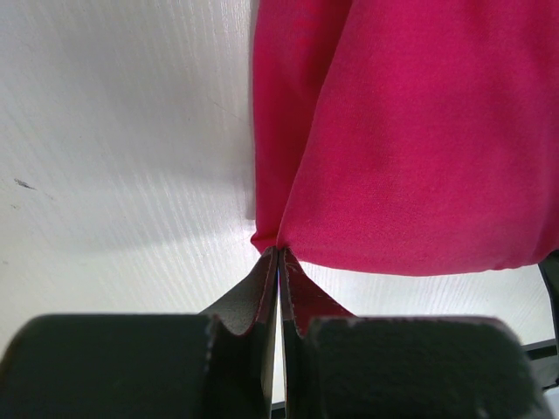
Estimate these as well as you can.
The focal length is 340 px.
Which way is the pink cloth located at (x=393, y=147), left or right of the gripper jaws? Hmm, right.
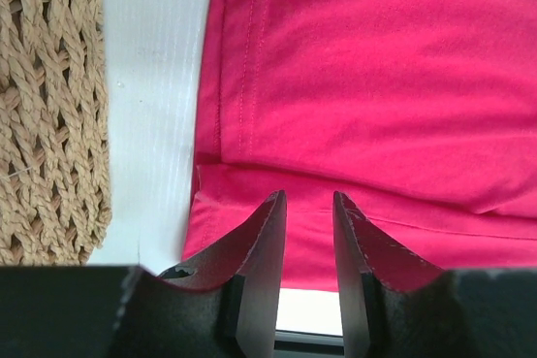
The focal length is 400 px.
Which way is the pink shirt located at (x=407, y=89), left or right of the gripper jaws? Hmm, right.
